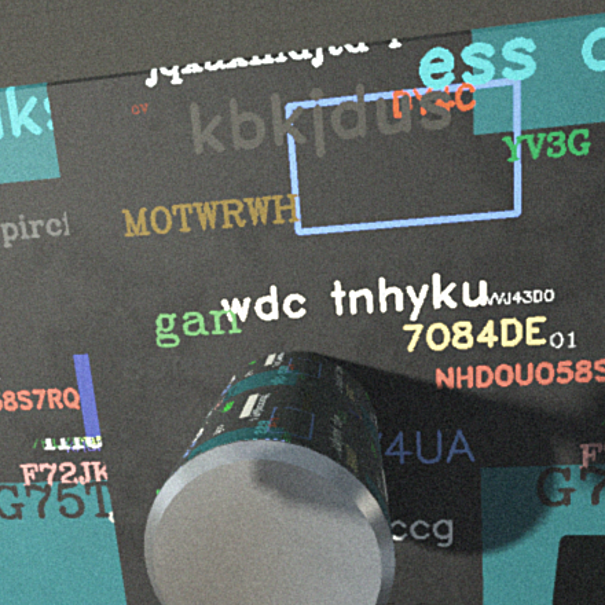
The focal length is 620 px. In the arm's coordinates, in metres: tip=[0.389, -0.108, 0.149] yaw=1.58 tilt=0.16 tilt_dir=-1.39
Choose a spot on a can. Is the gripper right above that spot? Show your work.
Can: at (277, 519)
Where the gripper would land: (306, 337)
Error right in the image ≈ -0.001 m
Error up in the image ≈ -0.027 m
Image right, in the arm's axes = (cos(yaw), sin(yaw)) = (cos(1.58), sin(1.58)) = (-0.009, 1.000)
Image up, in the arm's axes = (-sin(yaw), cos(yaw)) = (-1.000, -0.009)
Move = error right × image right + error up × image up = -0.001 × (-0.009, 1.000) + (-0.027) × (-1.000, -0.009) = (0.027, -0.001) m
Goal = tip + move = (0.389, -0.108) + (0.027, -0.001) = (0.416, -0.109) m
Length of the move = √(0.027² + (-0.001)²) = 0.027 m
Lined up (within 0.02 m)? 0.027 ≥ 0.02, so no
